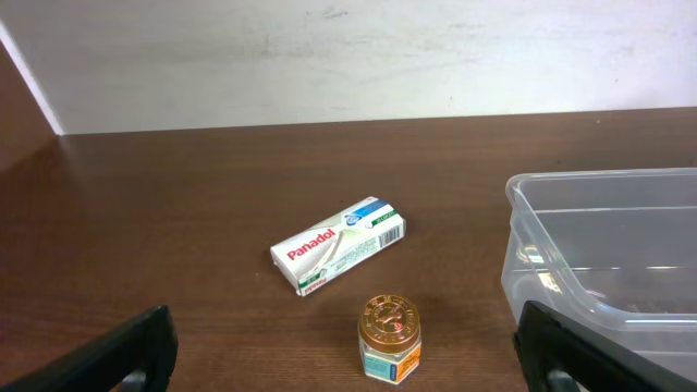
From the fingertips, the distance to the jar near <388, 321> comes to 13.8 cm.
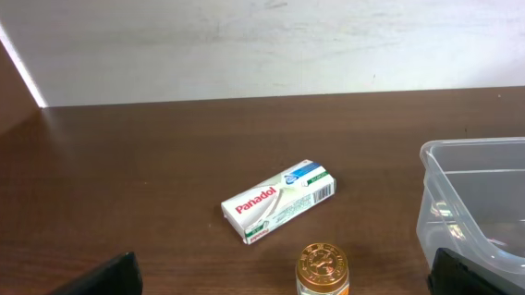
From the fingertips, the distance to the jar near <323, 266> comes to 13.9 cm.
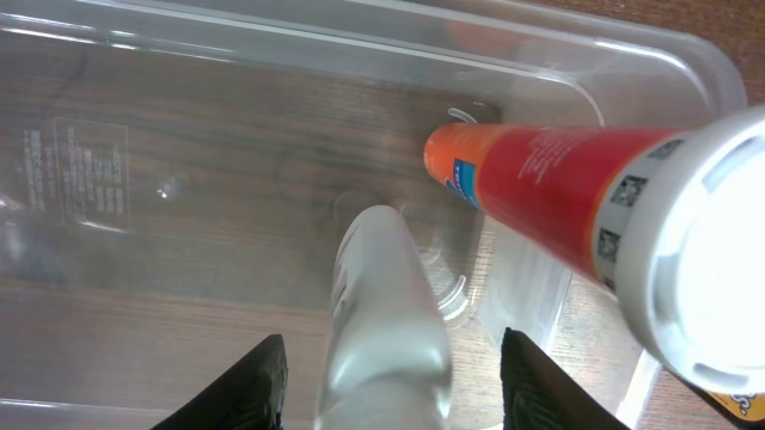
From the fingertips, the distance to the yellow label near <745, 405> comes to 16.3 cm.
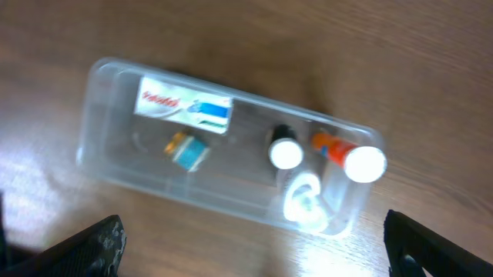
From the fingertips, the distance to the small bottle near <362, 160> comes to 17.2 cm.
